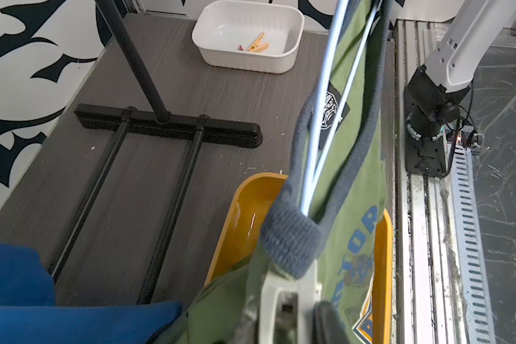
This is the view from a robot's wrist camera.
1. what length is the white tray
24.8 cm
